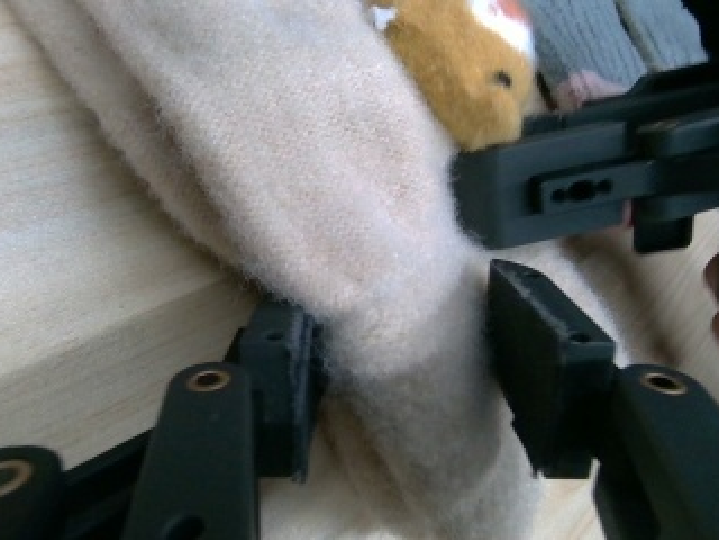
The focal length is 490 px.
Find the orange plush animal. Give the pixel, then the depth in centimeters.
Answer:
[459, 57], 11.6 centimeters

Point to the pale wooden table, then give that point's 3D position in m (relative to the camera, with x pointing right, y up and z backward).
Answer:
(21, 226), at (-0.062, 0.008, -0.088)

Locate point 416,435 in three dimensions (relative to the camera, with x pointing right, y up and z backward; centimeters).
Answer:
(1.2, -3.4, -9.9)

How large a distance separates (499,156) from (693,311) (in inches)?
6.67

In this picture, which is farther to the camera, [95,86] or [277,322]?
[95,86]

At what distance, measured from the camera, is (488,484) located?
96mm

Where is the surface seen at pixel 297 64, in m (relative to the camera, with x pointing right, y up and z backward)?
(-0.012, 0.041, -0.098)

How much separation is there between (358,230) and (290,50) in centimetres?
3.8

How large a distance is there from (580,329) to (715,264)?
0.348ft

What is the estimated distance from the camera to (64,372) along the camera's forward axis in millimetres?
85

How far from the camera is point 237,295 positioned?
0.106m

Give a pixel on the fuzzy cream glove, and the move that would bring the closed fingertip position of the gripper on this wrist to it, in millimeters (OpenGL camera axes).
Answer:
(335,192), offset (-15, 23, 13)

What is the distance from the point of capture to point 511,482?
0.096m

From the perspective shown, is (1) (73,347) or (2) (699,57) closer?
(1) (73,347)

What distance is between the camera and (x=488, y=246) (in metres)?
0.122

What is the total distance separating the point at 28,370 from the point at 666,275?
0.236 metres

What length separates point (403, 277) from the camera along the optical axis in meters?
0.105

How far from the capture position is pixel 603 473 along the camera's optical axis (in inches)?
2.83

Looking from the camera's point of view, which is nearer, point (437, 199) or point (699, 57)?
point (437, 199)

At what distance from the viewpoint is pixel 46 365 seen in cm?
8.4
